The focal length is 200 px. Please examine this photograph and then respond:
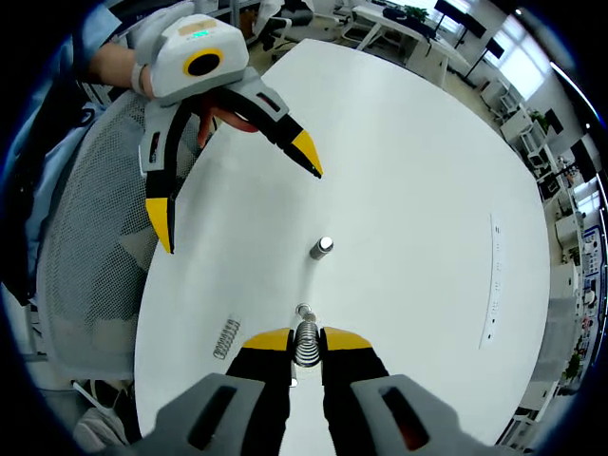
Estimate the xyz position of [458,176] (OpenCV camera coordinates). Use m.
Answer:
(0.314, -0.124, 0.320)

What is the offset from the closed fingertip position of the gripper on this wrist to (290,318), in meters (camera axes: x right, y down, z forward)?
(-0.025, 0.038, 0.099)

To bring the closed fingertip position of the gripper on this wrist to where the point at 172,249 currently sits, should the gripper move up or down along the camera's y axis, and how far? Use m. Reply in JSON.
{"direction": "up", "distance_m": 0.050}

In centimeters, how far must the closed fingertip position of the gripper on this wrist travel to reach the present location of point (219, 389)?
8.6

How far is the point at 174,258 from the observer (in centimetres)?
22.3

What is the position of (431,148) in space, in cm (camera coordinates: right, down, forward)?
(25.3, -17.8, 32.7)

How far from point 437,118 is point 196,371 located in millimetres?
695

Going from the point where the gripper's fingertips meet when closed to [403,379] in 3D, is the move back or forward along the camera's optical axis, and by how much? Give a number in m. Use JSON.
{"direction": "back", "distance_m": 0.074}

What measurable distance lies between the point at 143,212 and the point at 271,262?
0.224 metres

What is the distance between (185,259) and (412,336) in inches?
12.93

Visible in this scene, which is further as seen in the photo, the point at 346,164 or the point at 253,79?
the point at 346,164

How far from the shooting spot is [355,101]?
33.2 centimetres

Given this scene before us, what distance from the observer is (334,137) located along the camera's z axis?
0.298m

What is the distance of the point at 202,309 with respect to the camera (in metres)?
0.213

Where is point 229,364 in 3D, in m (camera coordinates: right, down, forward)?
(-0.098, 0.161, 0.200)

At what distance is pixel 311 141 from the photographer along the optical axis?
17.9 cm

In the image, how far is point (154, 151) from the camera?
4.69 inches

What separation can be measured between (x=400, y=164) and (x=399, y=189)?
0.168 feet

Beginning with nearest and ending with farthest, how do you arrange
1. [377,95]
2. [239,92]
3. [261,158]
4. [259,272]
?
[239,92] < [259,272] < [261,158] < [377,95]

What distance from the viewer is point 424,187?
29.6 centimetres

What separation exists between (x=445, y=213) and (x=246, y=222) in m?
0.320

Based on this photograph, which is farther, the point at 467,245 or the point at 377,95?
the point at 377,95

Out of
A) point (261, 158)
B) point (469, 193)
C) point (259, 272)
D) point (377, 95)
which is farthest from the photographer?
point (377, 95)

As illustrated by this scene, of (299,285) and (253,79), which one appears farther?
(299,285)

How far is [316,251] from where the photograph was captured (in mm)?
210

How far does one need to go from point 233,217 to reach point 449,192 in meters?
0.372

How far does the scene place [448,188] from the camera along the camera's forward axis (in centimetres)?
30.6
